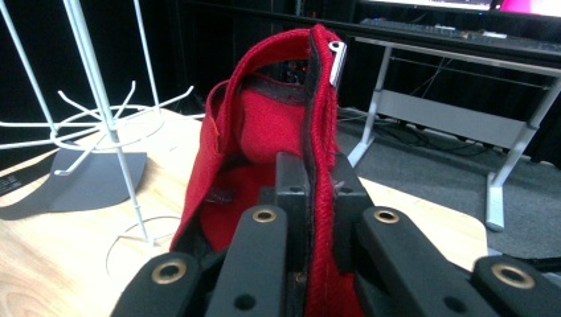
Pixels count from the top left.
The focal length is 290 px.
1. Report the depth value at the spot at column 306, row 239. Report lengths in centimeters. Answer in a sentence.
The spot at column 306, row 239 sits about 8 centimetres away.
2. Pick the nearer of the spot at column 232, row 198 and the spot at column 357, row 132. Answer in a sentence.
The nearer one is the spot at column 232, row 198.
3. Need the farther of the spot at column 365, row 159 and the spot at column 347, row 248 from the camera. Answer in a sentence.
The more distant is the spot at column 365, row 159.
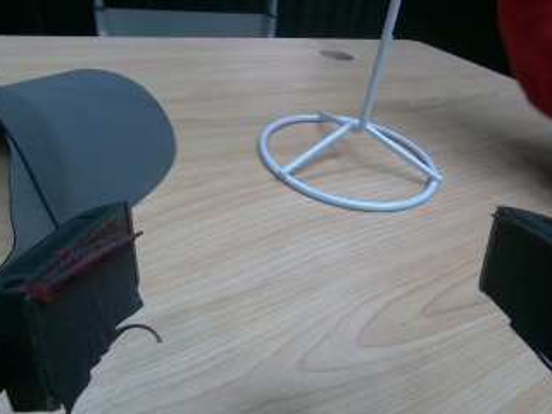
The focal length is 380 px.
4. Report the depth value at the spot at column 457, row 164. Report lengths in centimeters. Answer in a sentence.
The spot at column 457, row 164 sits about 31 centimetres away.
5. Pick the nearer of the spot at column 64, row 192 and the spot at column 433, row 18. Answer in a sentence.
The nearer one is the spot at column 64, row 192.
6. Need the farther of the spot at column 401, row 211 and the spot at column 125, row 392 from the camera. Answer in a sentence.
The more distant is the spot at column 401, row 211.
